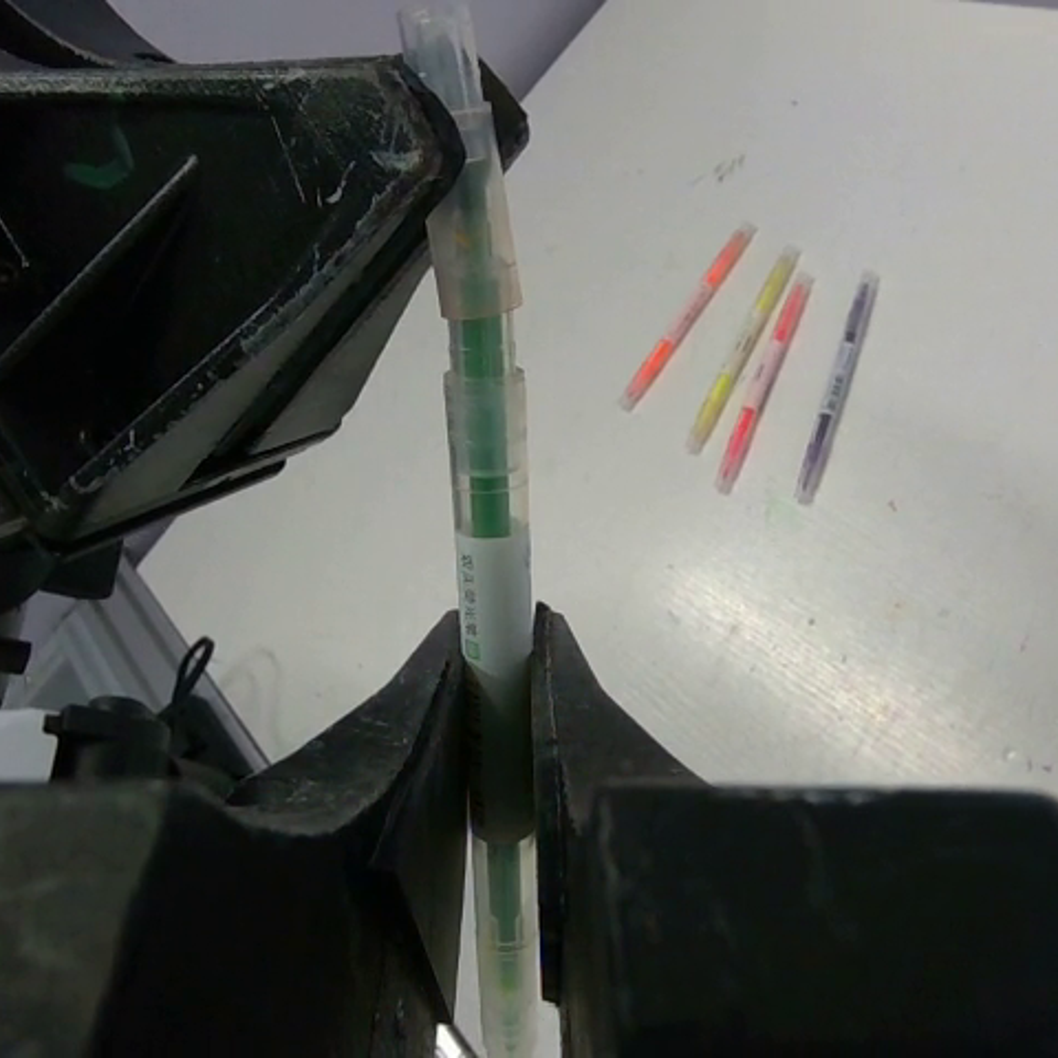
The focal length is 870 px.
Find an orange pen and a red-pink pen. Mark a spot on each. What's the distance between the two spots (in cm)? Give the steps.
Orange pen: at (688, 320), depth ~ 57.5 cm
Red-pink pen: at (765, 382), depth ~ 52.6 cm
Gap across the image ~ 6.2 cm
Depth gap = 57.5 - 52.6 = 4.9 cm
Total distance = sqrt(gap across the image**2 + depth gap**2) = sqrt(6.2**2 + 4.9**2) = 7.9 cm
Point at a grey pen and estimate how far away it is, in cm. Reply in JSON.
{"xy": [836, 386], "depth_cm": 50.2}
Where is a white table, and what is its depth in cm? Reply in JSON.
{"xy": [1003, 574], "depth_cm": 41.8}
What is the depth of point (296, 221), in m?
0.10
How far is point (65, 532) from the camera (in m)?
0.13
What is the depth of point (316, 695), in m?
0.59
